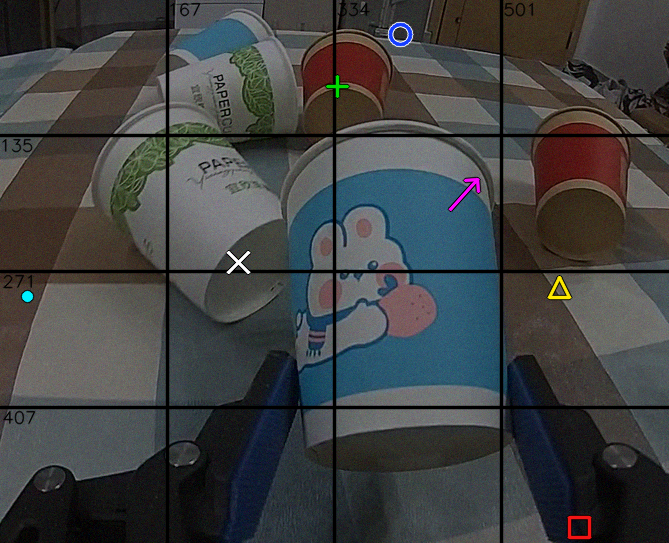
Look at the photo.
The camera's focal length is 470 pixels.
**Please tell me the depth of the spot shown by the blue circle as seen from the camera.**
175.7 cm

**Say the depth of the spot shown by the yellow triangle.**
26.3 cm

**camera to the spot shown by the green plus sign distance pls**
32.2 cm

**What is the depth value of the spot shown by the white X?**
20.3 cm

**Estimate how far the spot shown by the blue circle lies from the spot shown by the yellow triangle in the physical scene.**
179.2 cm

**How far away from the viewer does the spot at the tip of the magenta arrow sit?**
13.5 cm

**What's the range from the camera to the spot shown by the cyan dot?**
22.3 cm

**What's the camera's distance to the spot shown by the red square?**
6.7 cm

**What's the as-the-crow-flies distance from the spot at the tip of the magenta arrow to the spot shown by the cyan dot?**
23.5 cm

